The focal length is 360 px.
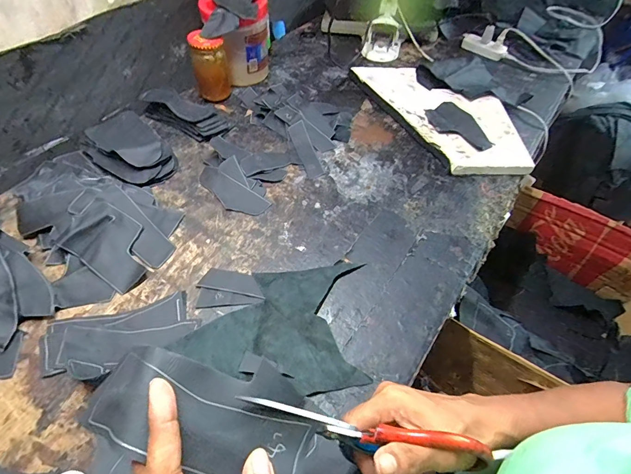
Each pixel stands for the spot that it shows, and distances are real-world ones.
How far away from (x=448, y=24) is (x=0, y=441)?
107.9cm

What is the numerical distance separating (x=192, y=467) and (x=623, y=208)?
1376 mm

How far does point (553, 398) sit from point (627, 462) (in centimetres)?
13.2

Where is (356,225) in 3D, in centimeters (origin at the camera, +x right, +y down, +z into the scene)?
(6.0, -1.7, 51.8)

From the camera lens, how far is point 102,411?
0.205m

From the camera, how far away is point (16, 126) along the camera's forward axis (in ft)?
1.810

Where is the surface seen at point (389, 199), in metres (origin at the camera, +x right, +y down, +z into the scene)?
(0.115, -0.058, 0.552)

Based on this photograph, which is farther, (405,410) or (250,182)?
(250,182)

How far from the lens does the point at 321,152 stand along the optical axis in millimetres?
611

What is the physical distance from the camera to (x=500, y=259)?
0.819 m

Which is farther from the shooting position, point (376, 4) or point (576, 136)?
point (576, 136)

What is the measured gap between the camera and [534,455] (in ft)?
0.763

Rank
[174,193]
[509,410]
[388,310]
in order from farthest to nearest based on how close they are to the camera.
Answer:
[174,193], [388,310], [509,410]

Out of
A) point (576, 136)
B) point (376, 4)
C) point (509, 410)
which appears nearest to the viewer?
point (509, 410)

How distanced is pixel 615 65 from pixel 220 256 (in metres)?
1.425

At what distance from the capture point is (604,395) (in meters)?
0.334

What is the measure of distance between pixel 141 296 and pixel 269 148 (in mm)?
317

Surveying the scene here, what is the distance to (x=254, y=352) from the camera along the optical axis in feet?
1.285

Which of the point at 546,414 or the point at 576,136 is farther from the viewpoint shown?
the point at 576,136

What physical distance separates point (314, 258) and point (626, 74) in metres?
1.364

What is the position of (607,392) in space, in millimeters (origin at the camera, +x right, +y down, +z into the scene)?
(276, 147, 337)

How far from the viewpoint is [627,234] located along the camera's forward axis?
0.642m

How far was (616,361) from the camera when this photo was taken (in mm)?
666
